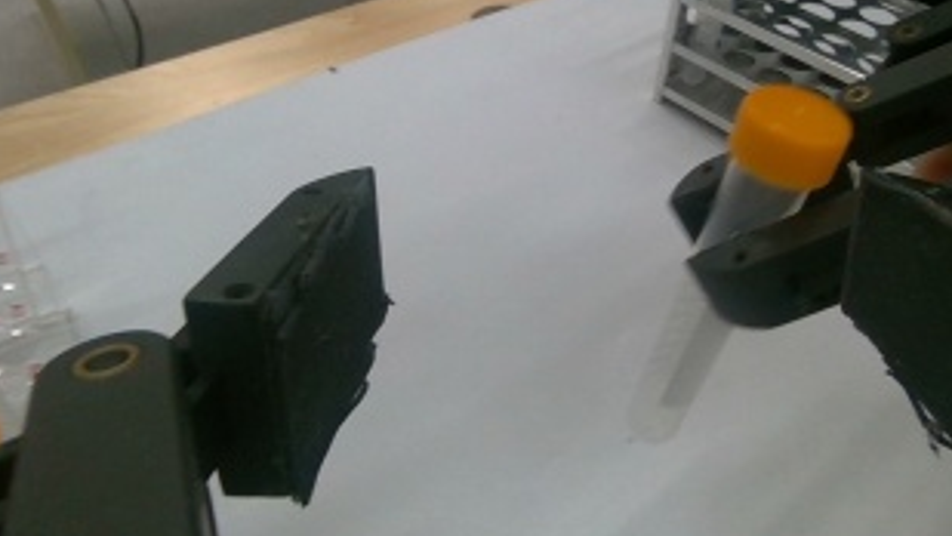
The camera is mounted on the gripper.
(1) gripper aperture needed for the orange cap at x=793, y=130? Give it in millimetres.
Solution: approximately 21 millimetres
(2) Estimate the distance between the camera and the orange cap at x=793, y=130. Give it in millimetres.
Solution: approximately 121 millimetres
